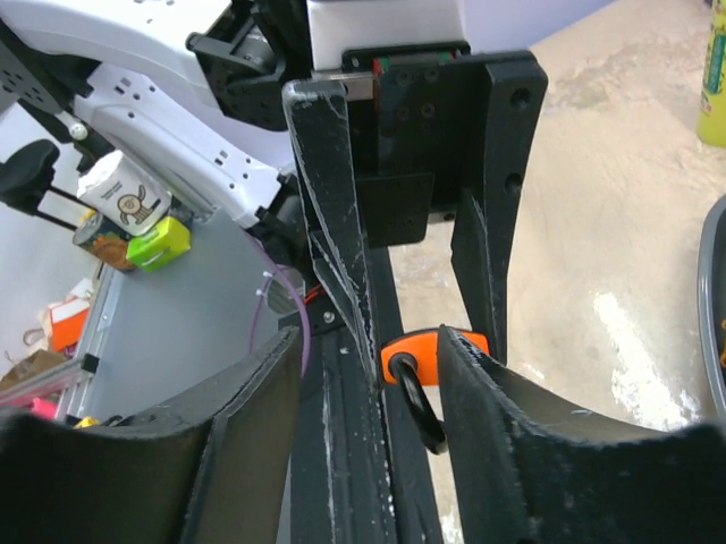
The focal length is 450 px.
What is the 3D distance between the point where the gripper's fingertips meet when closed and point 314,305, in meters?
0.43

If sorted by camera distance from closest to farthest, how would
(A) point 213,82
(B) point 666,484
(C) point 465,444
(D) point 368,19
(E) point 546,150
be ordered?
(B) point 666,484 → (C) point 465,444 → (D) point 368,19 → (A) point 213,82 → (E) point 546,150

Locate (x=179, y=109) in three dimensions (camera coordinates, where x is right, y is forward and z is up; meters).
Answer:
(-0.190, 0.438, 0.168)

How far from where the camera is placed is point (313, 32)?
6.24 inches

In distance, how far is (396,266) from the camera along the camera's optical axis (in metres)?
0.56

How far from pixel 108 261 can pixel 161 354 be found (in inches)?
10.16

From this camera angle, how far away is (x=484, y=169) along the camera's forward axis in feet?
0.56

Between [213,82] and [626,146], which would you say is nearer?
[213,82]

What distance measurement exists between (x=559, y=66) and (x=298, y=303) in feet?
1.57

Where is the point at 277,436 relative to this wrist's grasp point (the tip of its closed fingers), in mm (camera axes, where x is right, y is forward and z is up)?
(-21, -45, -19)

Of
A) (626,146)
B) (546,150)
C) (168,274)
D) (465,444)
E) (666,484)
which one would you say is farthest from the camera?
(168,274)

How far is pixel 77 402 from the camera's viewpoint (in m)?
0.72

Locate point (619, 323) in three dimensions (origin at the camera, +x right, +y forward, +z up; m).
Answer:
(0.222, 0.397, -0.040)

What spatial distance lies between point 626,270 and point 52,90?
21.16 inches

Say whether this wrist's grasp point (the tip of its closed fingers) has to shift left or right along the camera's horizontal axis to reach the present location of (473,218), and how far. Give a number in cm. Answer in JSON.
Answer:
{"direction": "right", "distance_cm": 4.4}

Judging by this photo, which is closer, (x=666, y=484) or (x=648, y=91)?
(x=666, y=484)

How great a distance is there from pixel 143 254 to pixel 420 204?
71.2 centimetres

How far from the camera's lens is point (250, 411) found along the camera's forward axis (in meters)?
0.08

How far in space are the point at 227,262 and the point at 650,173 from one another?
1.953 ft

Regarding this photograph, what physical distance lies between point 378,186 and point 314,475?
14.04 inches

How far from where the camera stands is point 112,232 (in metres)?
0.80

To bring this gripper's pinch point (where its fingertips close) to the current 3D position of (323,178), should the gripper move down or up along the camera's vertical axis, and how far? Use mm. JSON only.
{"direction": "up", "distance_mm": 55}

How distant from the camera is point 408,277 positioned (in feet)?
1.77

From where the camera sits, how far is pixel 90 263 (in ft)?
8.39

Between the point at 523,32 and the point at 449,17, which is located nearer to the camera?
the point at 449,17

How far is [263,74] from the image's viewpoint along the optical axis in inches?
10.04

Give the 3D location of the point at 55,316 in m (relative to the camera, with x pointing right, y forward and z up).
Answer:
(-1.609, 2.239, -0.192)
